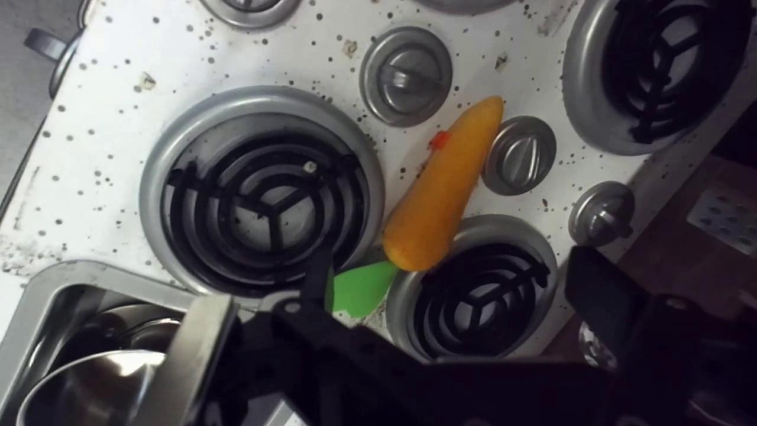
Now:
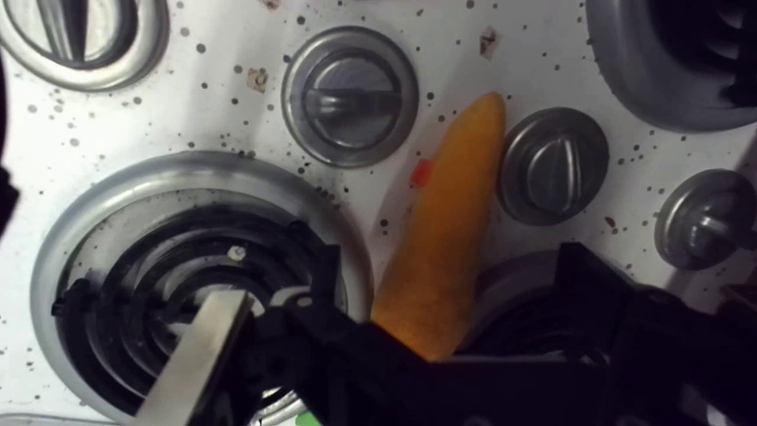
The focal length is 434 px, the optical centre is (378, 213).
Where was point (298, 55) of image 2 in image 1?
[382, 38]
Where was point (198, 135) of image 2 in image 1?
[298, 77]
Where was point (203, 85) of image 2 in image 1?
[313, 42]
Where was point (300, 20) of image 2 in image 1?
[389, 15]
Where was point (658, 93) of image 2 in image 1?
[594, 121]
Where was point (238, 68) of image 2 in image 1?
[339, 37]
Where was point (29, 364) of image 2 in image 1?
[118, 223]
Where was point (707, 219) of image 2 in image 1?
[603, 212]
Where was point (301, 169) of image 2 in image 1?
[360, 118]
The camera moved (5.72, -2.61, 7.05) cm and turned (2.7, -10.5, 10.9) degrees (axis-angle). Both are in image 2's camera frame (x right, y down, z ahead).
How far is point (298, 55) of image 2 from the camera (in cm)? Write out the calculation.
Match in image 1: (382, 38)
Lens distortion: small
With the camera's turn undone = (382, 38) rotated by (-2.7, 10.5, -10.9) degrees = (430, 54)
Parallax in x = 430 - 298 = 132 px
Pixels from centre = 430 - 378 = 52 px
Depth = (focal length * move right - pixels from centre * move ahead) / parallax = (434 * 5.72 - 52 * 7.05) / 132 = (2482.48 - 366.6) / 132 = 2115.88 / 132 = 16.0 cm
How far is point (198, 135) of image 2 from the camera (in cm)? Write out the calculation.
Match in image 1: (298, 77)
Lens distortion: small
With the camera's turn undone = (298, 77) rotated by (-2.7, 10.5, -10.9) degrees = (357, 111)
Parallax in x = 357 - 198 = 159 px
Pixels from centre = 357 - 378 = -21 px
Depth = (focal length * move right - pixels from centre * move ahead) / parallax = (434 * 5.72 - (-21) * 7.05) / 159 = (2482.48 - (-148.05)) / 159 = 2630.53 / 159 = 16.5 cm
